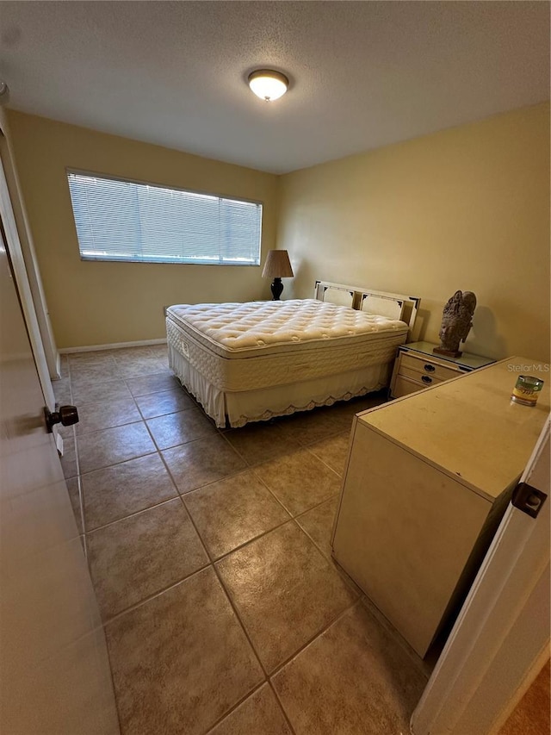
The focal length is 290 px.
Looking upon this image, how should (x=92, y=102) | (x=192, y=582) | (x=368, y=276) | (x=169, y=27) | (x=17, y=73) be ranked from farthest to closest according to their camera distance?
(x=368, y=276) > (x=92, y=102) > (x=17, y=73) > (x=169, y=27) > (x=192, y=582)

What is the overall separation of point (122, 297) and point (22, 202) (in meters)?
1.26

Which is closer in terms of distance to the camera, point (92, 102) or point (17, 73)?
point (17, 73)

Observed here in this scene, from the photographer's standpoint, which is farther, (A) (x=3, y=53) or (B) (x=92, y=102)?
(B) (x=92, y=102)

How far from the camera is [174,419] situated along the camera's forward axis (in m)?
2.39

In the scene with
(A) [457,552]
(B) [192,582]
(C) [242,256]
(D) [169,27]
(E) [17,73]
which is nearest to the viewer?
(A) [457,552]

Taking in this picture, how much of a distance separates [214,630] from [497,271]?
2.99 m

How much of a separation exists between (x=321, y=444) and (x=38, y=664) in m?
1.92

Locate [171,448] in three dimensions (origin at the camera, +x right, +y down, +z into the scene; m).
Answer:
(-0.72, 0.56, 2.04)

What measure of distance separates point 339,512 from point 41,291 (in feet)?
10.8

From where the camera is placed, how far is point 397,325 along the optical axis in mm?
2797

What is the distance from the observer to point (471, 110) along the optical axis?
2.22m

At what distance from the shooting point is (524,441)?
3.46 feet

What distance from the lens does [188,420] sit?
237cm

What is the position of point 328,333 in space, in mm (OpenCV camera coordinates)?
(427, -278, 2373)

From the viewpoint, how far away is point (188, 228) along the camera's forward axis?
13.0 ft

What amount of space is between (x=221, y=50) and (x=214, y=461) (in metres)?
2.50

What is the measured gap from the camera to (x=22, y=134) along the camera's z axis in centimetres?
281

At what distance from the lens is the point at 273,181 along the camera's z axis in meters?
4.41

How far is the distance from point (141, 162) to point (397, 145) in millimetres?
2802

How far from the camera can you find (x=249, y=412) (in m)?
2.21

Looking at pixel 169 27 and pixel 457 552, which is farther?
pixel 169 27

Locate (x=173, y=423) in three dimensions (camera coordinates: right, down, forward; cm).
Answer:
(-81, 44, 233)
